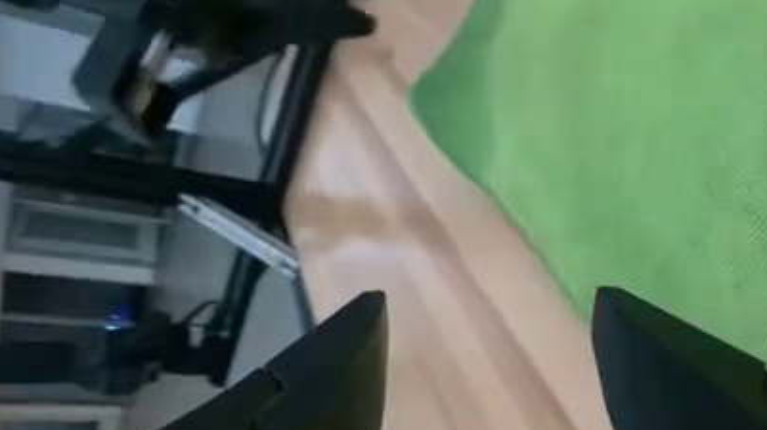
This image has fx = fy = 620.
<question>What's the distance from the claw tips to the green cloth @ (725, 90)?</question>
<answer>15.8 cm</answer>
